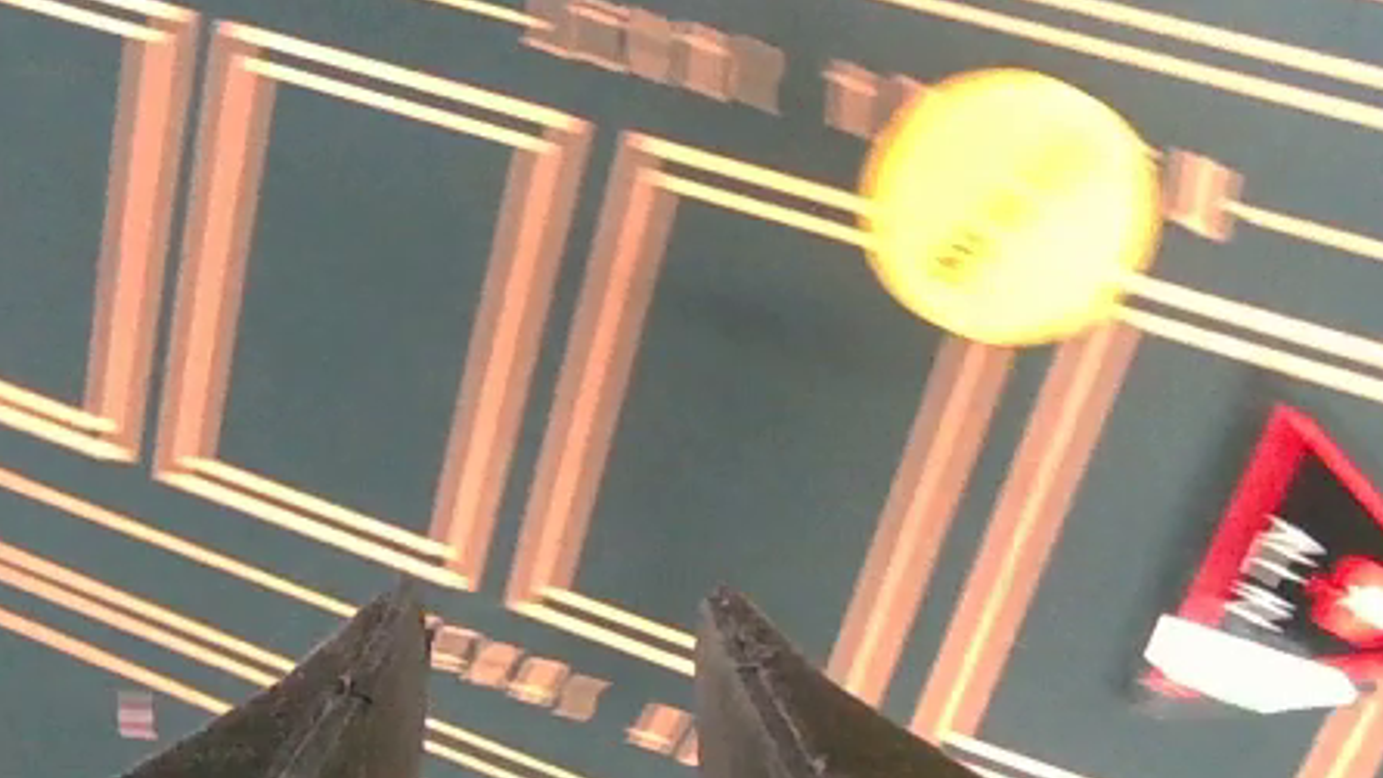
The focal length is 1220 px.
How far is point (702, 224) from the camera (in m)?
0.243
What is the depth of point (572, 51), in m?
0.242
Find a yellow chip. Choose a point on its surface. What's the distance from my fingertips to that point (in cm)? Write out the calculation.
Where the fingertips would meet: at (556, 617), depth ≈ 14.9 cm
Yellow chip: at (1012, 203), depth ≈ 22.4 cm
Ahead = object depth - fingertip depth = 22.4 - 14.9 = 7.5 cm
Right of the fingertips ≈ 8.3 cm
Down from the fingertips ≈ -6.6 cm
Total distance = sqrt(ahead^2 + right^2 + down^2) = sqrt(7.5^2 + 8.3^2 + (-6.6)^2) = 13.0 cm
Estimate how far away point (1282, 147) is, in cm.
21.1
